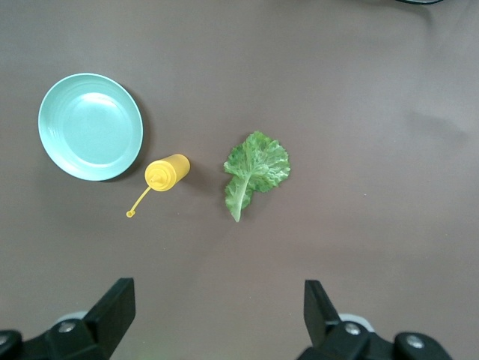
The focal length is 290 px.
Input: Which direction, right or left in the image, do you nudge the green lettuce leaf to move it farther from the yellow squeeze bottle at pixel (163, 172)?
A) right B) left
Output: A
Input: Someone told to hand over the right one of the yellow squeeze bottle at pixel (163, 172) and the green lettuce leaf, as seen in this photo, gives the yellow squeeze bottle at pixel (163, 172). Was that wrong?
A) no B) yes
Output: B
